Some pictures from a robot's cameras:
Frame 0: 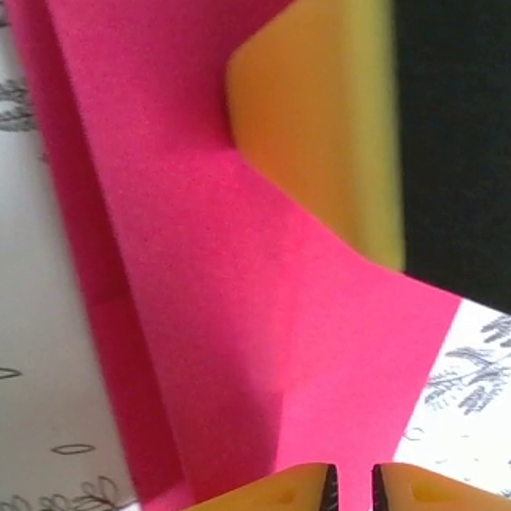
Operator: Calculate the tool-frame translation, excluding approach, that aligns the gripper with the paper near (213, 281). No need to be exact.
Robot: 23 mm left, 26 mm up
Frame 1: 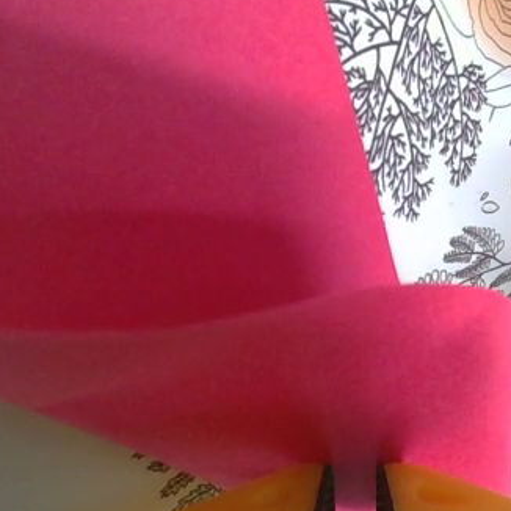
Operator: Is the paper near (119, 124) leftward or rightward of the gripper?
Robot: left
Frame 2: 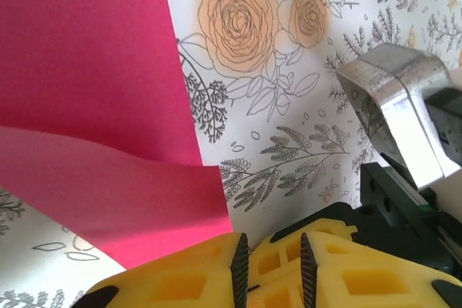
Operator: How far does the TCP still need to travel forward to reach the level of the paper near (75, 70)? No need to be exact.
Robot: about 17 mm
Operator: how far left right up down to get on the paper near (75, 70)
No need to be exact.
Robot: 53 mm left, 45 mm up
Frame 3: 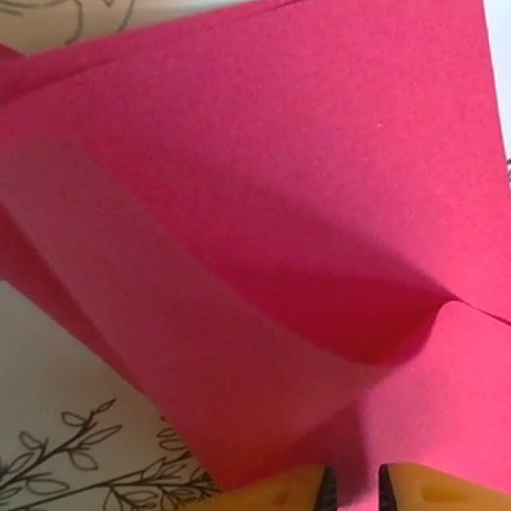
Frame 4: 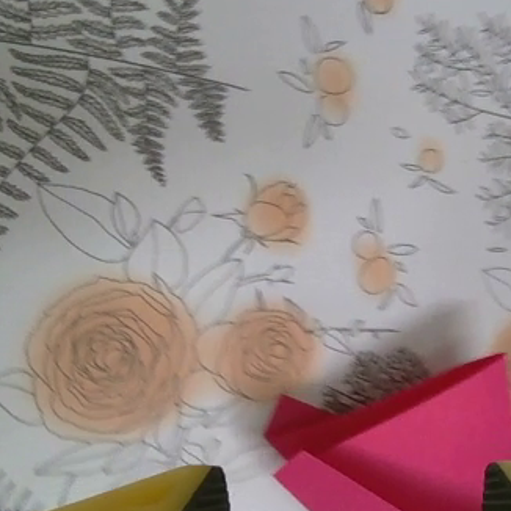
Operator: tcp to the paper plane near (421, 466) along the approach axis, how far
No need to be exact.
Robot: about 64 mm
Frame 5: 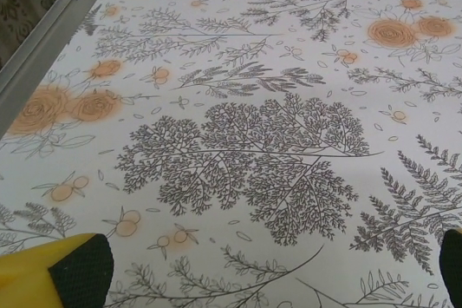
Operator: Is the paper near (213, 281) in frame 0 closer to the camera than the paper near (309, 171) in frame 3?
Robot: no
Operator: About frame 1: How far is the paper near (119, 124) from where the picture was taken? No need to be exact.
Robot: about 69 mm
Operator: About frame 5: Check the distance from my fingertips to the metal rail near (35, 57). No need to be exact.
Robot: about 295 mm
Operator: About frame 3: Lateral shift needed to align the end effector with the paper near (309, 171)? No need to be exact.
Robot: 6 mm left
